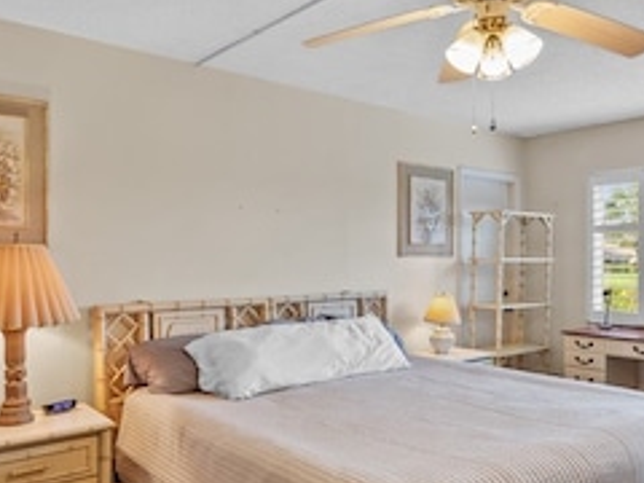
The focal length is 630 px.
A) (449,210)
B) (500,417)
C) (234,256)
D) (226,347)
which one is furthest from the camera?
(449,210)

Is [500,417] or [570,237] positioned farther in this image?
[570,237]

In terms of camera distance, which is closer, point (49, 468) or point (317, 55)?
point (49, 468)

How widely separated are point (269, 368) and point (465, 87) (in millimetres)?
2405

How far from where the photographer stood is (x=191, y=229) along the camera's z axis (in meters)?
3.85

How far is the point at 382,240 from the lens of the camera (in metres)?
4.85

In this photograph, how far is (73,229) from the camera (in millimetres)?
3429

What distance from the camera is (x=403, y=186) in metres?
4.99

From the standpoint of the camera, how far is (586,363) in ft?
16.0

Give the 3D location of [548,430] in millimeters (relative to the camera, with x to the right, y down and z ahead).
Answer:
(890, 743, 2410)

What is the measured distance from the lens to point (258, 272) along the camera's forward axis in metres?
4.16

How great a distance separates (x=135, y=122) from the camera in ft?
12.0

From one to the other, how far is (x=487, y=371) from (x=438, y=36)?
1.89 metres

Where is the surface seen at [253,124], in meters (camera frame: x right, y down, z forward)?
(-0.43, -0.75, 4.18)

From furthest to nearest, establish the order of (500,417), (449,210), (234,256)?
(449,210) → (234,256) → (500,417)

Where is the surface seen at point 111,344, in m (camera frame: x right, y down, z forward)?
(-1.14, 0.58, 3.49)

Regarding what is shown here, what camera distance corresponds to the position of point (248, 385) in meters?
3.09

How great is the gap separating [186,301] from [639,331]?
3.53 m

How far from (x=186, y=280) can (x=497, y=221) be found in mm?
3026

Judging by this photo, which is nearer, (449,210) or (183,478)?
(183,478)

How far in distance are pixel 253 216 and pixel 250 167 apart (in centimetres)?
31

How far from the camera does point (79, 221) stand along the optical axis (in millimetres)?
3448

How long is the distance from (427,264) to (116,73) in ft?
9.12
